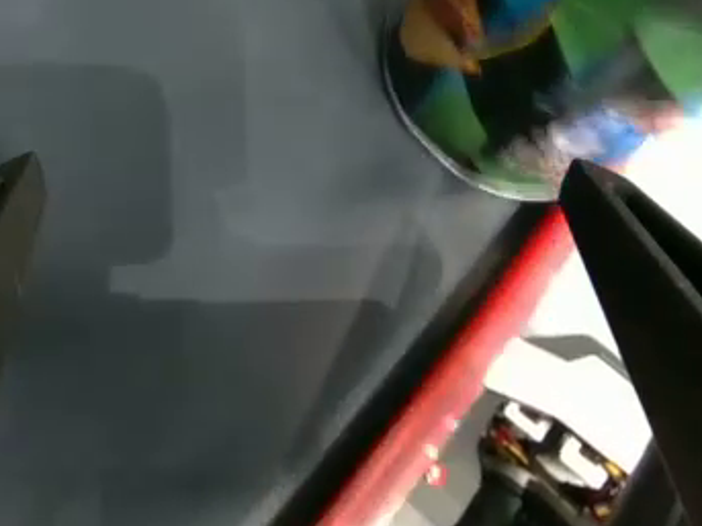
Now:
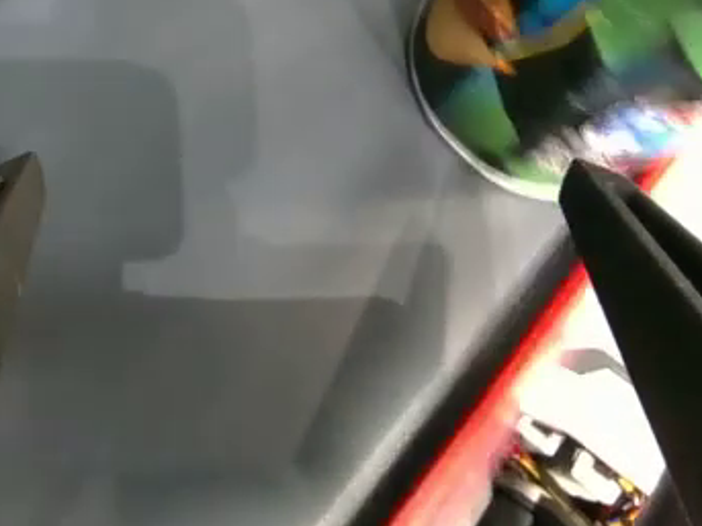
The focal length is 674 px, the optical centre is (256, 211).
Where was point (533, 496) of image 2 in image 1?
[521, 481]
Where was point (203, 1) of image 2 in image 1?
[184, 4]
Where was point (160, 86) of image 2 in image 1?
[144, 90]
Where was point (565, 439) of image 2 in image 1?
[554, 424]
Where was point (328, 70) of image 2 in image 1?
[308, 70]
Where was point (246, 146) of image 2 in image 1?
[229, 146]
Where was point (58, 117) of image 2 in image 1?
[44, 122]
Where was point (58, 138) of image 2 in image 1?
[44, 142]
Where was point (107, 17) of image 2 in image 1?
[90, 22]
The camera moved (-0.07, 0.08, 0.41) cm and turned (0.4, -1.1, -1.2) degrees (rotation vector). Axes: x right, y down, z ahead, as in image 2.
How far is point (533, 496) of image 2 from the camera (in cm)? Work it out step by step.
Same point in image 1: (521, 481)
Lens distortion: small
Without the rotation = (521, 481) rotated by (-0.4, 1.1, 1.2) degrees = (531, 494)
Disparity in x = 531 - 533 = -2 px, too small to triangulate
Depth by eye ~ 88.4 cm
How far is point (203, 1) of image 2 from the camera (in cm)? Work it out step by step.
Same point in image 1: (184, 4)
Lens distortion: small
Without the rotation = (184, 4) rotated by (-0.4, 1.1, 1.2) degrees = (201, 8)
Disparity in y = 8 - 1 = 7 px, too small to triangulate
Depth by eye ~ 17.0 cm
